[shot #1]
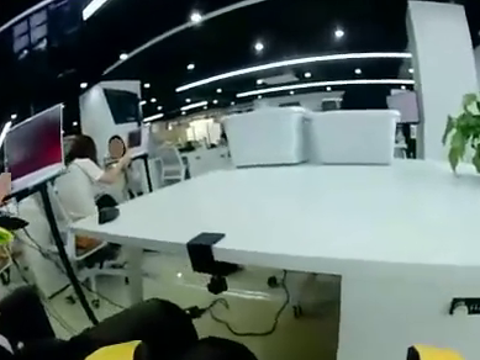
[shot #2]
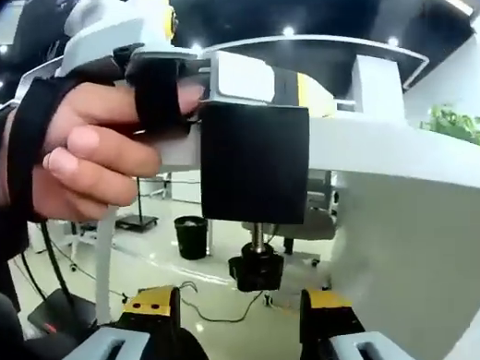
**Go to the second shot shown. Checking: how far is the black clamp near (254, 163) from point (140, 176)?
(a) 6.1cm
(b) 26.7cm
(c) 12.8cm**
(a)

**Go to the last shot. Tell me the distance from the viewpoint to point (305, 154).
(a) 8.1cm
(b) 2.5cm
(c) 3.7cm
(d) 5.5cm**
(a)

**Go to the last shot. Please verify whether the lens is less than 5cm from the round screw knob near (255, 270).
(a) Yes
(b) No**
(b)

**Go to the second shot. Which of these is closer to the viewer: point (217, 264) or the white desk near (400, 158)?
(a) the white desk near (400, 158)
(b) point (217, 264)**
(a)

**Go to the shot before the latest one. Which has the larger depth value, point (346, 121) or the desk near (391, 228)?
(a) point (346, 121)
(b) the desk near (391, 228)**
(a)

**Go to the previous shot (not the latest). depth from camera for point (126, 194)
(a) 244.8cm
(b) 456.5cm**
(a)

